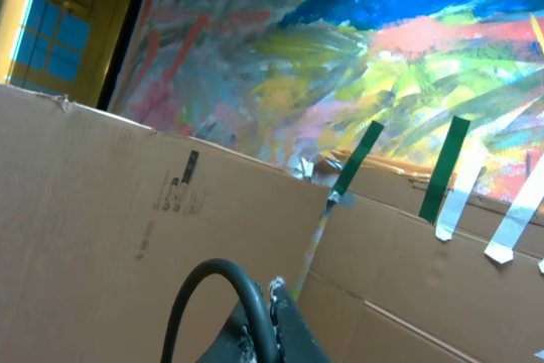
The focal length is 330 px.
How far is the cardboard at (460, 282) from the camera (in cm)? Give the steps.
Actual size ≈ 39.6 cm
Edges: (439, 344), (486, 208)
Apparent size = √((486 − 439)² + (344 − 208)²) = 144 px
Distance from the camera = focal length × actual size / apparent size = 330 × 39.6 / 144 = 90.8 cm
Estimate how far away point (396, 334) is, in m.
0.97
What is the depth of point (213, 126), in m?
1.57
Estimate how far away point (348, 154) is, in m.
1.13
